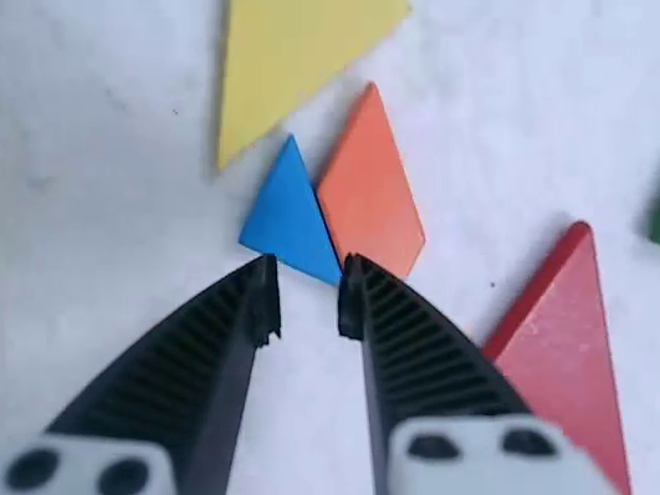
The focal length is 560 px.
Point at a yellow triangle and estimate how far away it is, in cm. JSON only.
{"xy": [293, 16], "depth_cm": 14.4}
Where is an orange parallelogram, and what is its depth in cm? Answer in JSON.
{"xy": [369, 190], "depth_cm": 15.1}
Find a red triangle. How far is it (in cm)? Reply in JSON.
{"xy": [566, 347], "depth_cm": 15.6}
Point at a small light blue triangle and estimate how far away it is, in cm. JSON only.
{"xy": [290, 219], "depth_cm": 15.2}
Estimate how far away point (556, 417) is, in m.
0.159
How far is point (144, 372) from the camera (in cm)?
9.0
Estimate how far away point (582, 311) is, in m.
0.155
